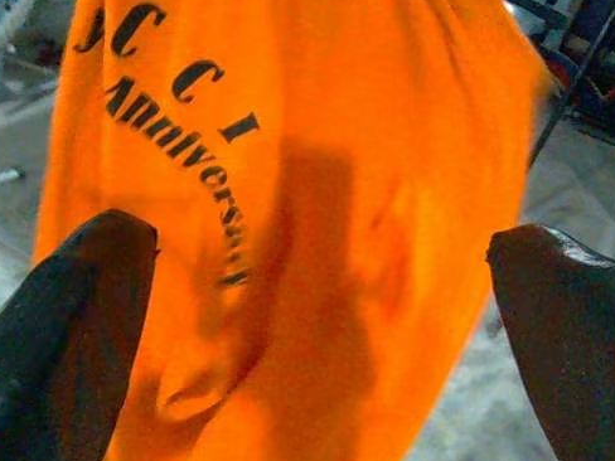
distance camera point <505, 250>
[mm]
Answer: 97 millimetres
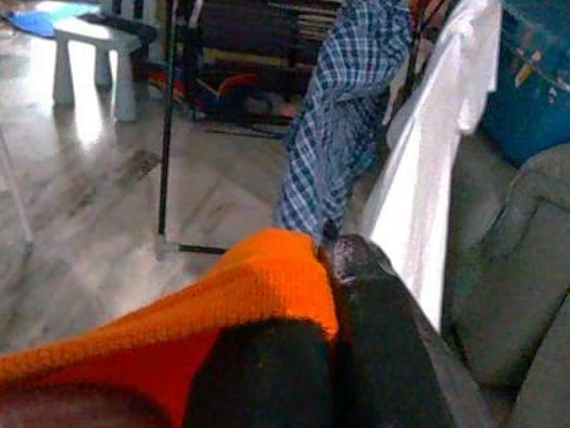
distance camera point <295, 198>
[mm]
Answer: 724 millimetres
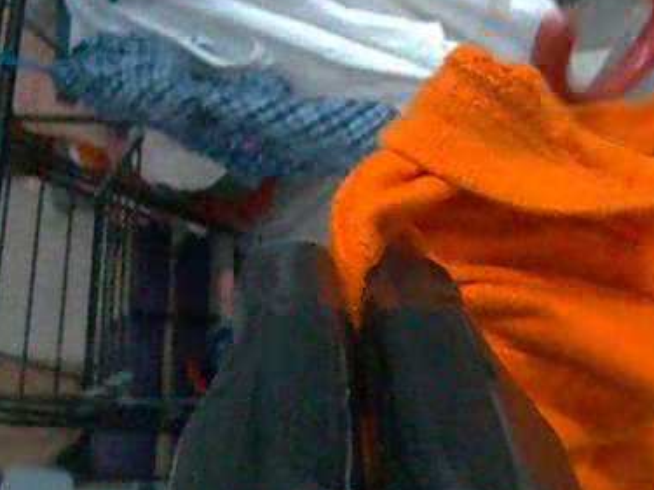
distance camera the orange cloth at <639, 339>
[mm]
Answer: 97 millimetres
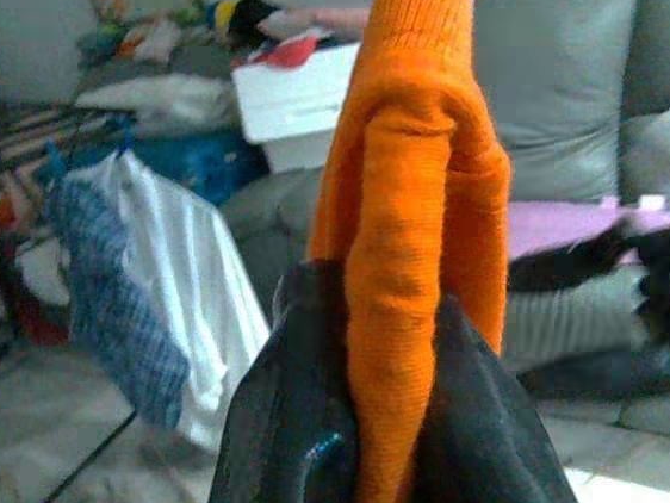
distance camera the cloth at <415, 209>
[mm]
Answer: 61 millimetres
